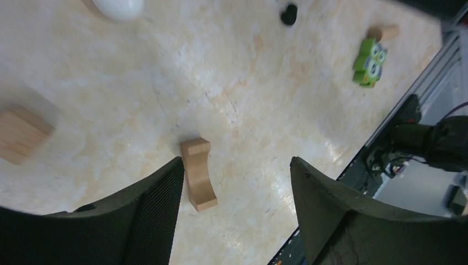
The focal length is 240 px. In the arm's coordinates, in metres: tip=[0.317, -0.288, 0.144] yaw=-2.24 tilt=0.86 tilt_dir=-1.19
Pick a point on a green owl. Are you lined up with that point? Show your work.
Green owl: pixel (372, 52)
Spot straight below the gripper: (179, 134)
Offset right in the image ≈ 0.309 m
Offset up in the image ≈ 0.111 m
Image right, in the arm's axes = (cos(yaw), sin(yaw)) = (cos(-2.24), sin(-2.24)) = (-0.620, -0.784)
Image up, in the arm's axes = (-sin(yaw), cos(yaw)) = (0.784, -0.620)
Move = offset right × image right + offset up × image up = 0.309 × (-0.620, -0.784) + 0.111 × (0.784, -0.620) = (-0.105, -0.311) m
Goal = tip + move = (0.317, -0.288) + (-0.105, -0.311) = (0.212, -0.599) m
Distance to move = √((-0.105)² + (-0.311)²) = 0.328 m
Lined up (within 0.02 m)? 0.328 ≥ 0.02, so no
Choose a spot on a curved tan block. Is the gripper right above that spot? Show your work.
Curved tan block: pixel (195, 147)
Spot straight below the gripper: (179, 134)
Offset right in the image ≈ 0.010 m
Offset up in the image ≈ -0.011 m
Image right, in the arm's axes = (cos(yaw), sin(yaw)) = (cos(-2.24), sin(-2.24)) = (-0.620, -0.784)
Image up, in the arm's axes = (-sin(yaw), cos(yaw)) = (0.784, -0.620)
Move = offset right × image right + offset up × image up = 0.010 × (-0.620, -0.784) + (-0.011) × (0.784, -0.620) = (-0.015, -0.001) m
Goal = tip + move = (0.317, -0.288) + (-0.015, -0.001) = (0.302, -0.289) m
Distance to move = √((-0.015)² + (-0.001)²) = 0.015 m
Lined up (within 0.02 m)? 0.015 < 0.02, so yes
